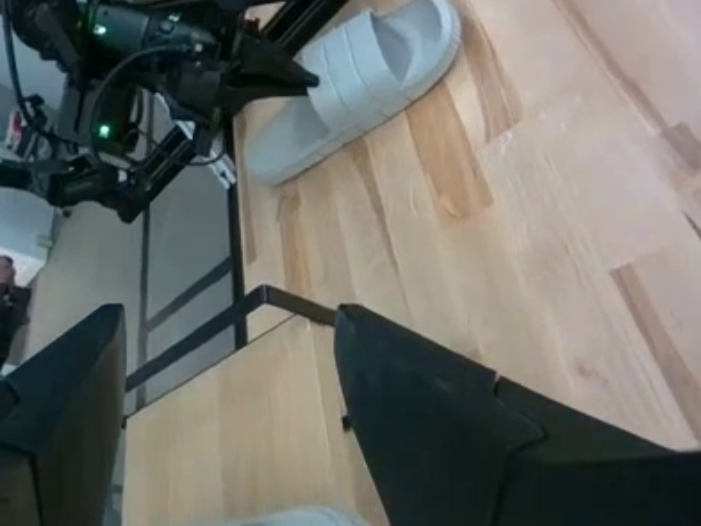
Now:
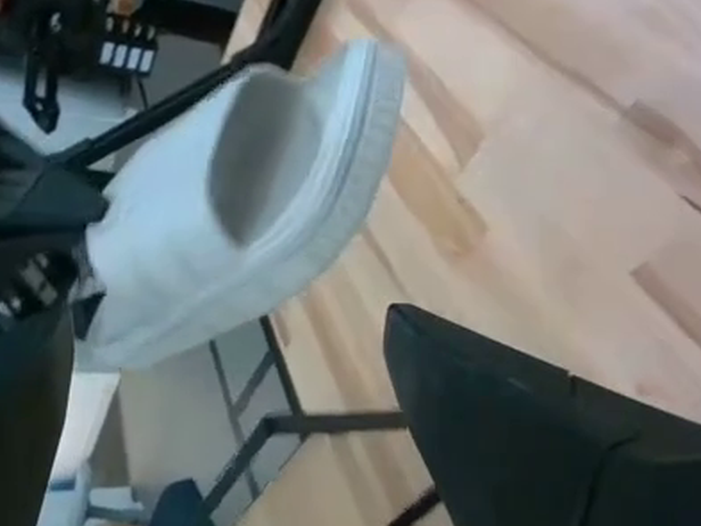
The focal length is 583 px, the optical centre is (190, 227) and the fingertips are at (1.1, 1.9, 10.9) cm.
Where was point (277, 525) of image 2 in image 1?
[226, 388]
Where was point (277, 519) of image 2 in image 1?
[227, 385]
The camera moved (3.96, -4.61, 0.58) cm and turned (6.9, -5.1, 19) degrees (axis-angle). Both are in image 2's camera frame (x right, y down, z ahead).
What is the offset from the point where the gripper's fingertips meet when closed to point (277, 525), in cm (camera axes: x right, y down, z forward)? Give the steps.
Match in image 1: (226, 388)
Lens distortion: small
Corrected for the turn = (226, 388) rotated by (-6.9, 5.1, -19) degrees = (346, 437)
Disparity in y = 437 − 525 = -88 px
Pixels from centre = 437 − 227 = 210 px
Depth = (focal length × move down − pixels from centre × move ahead) ÷ disparity = (583 × (-4.61) − 210 × 0.58) ÷ (-88) = (-2687.63 − 121.8) ÷ (-88) = -2809.43 ÷ (-88) = 31.9 cm
Right of the camera = (x − centre x) × depth ÷ focal length = (277 − 190) × 31.9 ÷ 583 = 4.8 cm
Down from the camera = (y − centre y) × depth ÷ focal length = (525 − 227) × 31.9 ÷ 583 = 16.3 cm
Offset = (right, down, depth) − fingertips = (4.8, 16.3, 31.9) − (1.1, 1.9, 10.9) = (3.7, 14.4, 21.0) cm
Is that point where the fingertips would close? no
